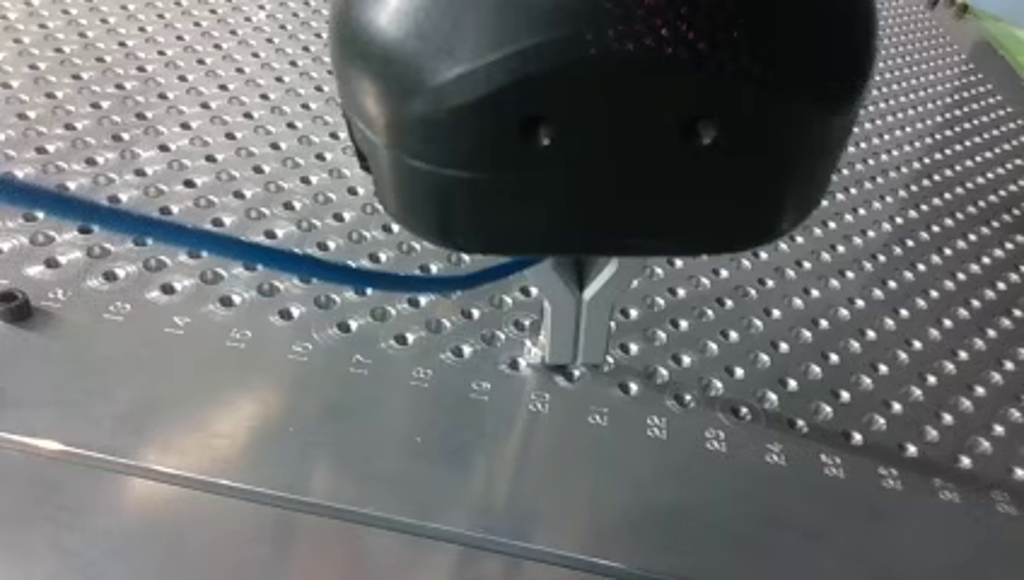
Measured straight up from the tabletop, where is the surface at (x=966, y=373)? It's 0.0 cm up.
